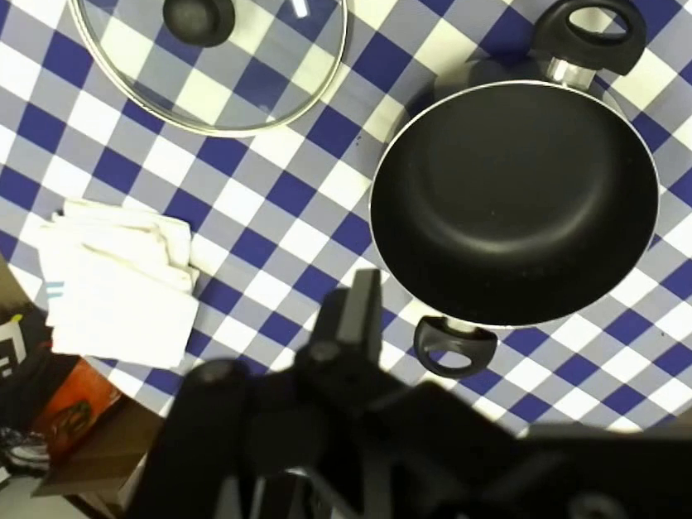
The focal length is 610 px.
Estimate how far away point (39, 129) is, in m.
0.609
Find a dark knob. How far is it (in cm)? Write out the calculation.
Position in the image: (196, 7)
Edges: (163, 11), (234, 11)
Size in the image = 234 − 163 = 71 px
Real size ≈ 5.4 cm
Depth = focal length × real size / size in the image = 610 × 5.4 / 71 = 46.4 cm
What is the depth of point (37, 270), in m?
0.705
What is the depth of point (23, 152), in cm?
62.4
